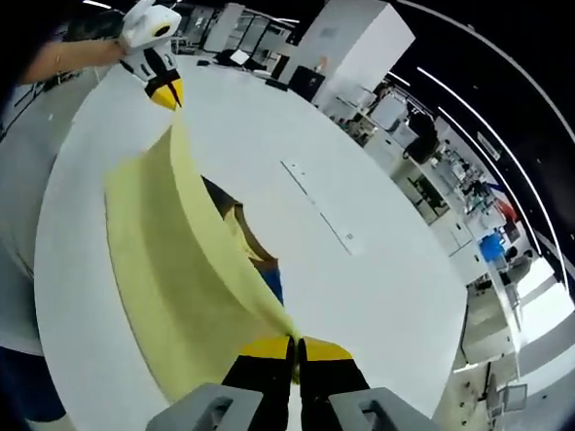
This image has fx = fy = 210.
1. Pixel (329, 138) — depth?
~81.0 centimetres
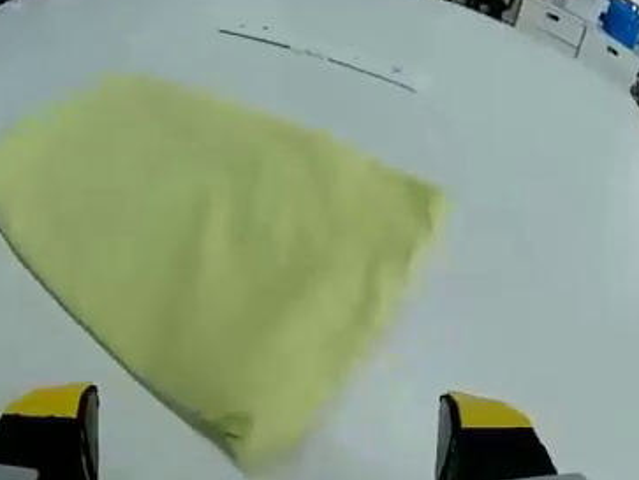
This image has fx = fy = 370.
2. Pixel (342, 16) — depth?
~53.3 centimetres
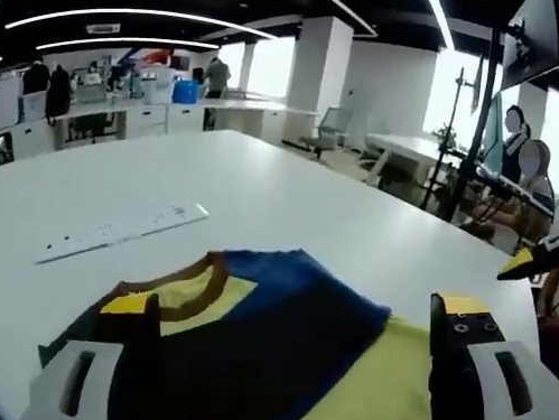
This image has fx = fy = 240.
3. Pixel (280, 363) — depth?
~17.3 centimetres
